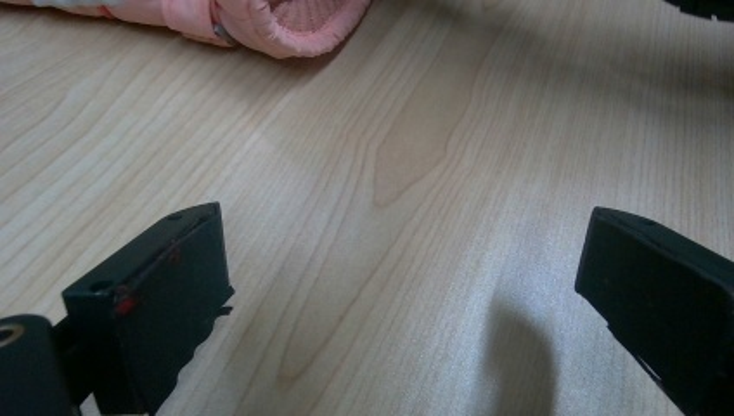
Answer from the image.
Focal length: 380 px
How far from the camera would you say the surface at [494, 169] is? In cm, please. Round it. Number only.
13

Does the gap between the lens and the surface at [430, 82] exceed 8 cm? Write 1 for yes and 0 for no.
1

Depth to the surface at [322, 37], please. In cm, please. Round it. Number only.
15

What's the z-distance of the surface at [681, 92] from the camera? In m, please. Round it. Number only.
0.16

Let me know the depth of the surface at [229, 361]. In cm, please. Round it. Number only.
10

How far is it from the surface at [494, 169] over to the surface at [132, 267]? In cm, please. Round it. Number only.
11

